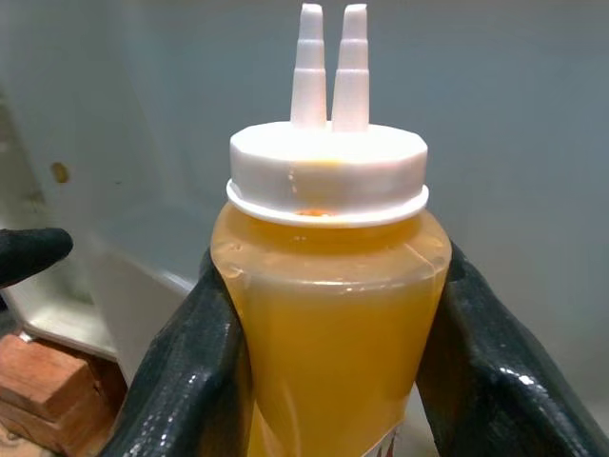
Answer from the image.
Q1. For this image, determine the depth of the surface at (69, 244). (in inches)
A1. The surface at (69, 244) sits about 8.7 inches away.

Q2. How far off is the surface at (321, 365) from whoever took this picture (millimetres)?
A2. 62 millimetres.

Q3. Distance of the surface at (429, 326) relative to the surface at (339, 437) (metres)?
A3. Best guess: 0.027 metres.

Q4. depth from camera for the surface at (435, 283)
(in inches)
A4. The camera is 2.5 inches from the surface at (435, 283).

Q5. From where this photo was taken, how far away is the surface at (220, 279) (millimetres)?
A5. Looks like 65 millimetres.

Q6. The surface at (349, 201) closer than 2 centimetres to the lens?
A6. No.

